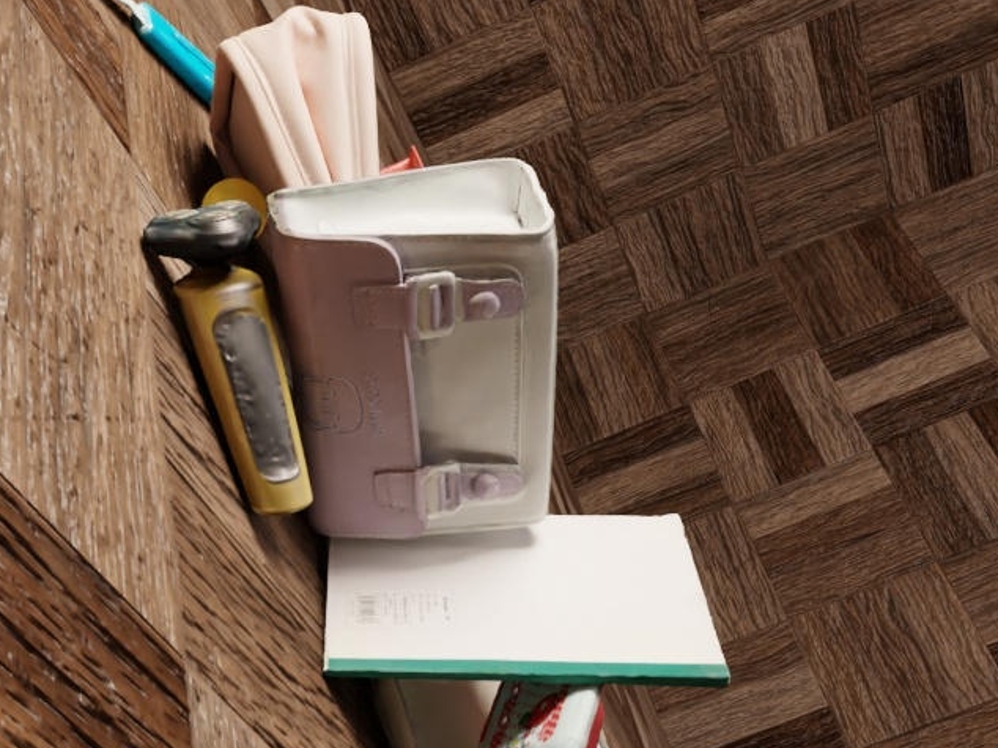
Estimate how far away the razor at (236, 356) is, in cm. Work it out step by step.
Edge pixels: (205, 203), (260, 514)
Real size parallel to the image plane ~ 15.9 cm
Apparent size = sqrt((260 - 205)**2 + (514 - 203)**2) = 316 px
Focal length ~ 1440 px
Distance from the camera = focal length * real size / apparent size = 1440 * 15.9 / 316 = 72.5 cm
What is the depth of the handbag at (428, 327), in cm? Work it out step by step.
Edge pixels: (414, 168), (414, 538)
Real size parallel to the image plane ~ 20.0 cm
Apparent size = 538 - 168 = 370 px
Distance from the camera = focal length * real size / apparent size = 1440 * 20.0 / 370 = 77.8 cm
